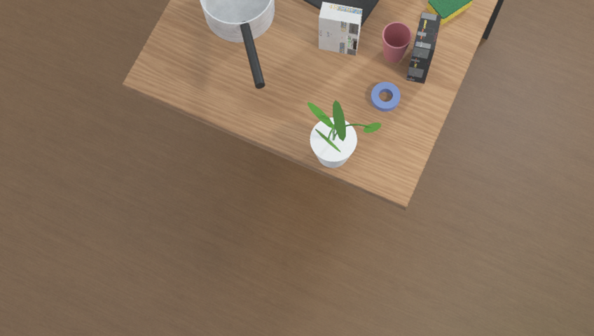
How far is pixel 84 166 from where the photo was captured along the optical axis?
281.3 cm

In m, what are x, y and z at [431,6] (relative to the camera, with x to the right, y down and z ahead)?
(0.312, -0.374, 1.965)

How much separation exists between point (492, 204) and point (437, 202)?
0.178 m

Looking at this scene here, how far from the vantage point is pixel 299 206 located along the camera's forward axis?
2.756m

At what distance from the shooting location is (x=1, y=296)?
268.5cm

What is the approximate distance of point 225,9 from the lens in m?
2.003

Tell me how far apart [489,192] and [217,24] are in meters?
1.234

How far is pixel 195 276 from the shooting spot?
2.691m

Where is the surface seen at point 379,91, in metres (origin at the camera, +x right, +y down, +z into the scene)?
(0.186, -0.173, 1.914)

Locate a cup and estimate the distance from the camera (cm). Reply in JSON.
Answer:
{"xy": [396, 38], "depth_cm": 194.1}

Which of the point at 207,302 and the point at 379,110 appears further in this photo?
the point at 207,302

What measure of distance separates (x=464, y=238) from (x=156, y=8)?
132.5 centimetres

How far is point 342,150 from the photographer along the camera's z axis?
70.78 inches

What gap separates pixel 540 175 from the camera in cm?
277.1

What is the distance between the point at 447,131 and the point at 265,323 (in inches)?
34.29

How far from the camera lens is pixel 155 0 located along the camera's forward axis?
2999 mm

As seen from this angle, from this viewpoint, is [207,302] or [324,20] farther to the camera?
[207,302]

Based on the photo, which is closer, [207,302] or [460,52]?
[460,52]
